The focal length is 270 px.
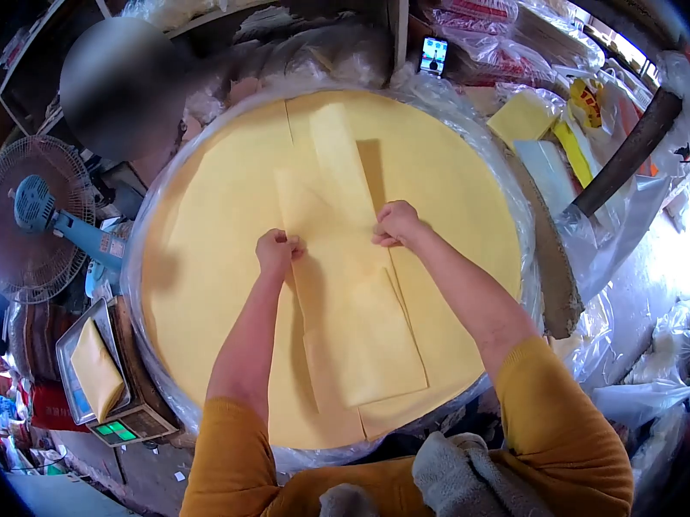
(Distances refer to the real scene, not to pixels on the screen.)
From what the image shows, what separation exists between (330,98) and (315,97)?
4.4cm

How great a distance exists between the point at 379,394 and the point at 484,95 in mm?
757

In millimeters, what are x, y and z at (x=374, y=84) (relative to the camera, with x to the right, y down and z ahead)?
(83, -485, 625)

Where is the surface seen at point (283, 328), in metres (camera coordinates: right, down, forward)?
(-0.113, 0.129, 0.467)

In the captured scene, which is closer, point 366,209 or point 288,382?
point 288,382

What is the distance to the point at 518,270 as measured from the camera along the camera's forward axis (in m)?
0.451

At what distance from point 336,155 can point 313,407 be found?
1.571 feet

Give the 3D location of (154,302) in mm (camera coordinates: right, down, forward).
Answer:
(-426, 100, 477)

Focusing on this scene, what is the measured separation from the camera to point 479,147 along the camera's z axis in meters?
0.544

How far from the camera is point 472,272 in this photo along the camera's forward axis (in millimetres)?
324

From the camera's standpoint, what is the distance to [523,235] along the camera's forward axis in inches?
17.59

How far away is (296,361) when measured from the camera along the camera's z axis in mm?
435

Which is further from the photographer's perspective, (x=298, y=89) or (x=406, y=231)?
(x=298, y=89)

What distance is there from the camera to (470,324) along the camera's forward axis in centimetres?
30.2

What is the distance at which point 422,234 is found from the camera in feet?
1.249

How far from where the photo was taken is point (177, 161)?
1.897ft

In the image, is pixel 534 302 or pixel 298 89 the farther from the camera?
pixel 298 89

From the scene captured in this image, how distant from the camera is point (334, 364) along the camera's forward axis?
0.431m

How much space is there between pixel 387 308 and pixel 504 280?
9.89 inches

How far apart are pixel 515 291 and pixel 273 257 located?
17.91 inches

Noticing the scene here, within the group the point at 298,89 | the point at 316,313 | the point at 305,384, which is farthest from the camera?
the point at 298,89

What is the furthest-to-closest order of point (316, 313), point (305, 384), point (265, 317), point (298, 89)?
point (298, 89) > point (316, 313) > point (305, 384) > point (265, 317)

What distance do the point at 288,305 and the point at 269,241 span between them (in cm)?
12.6
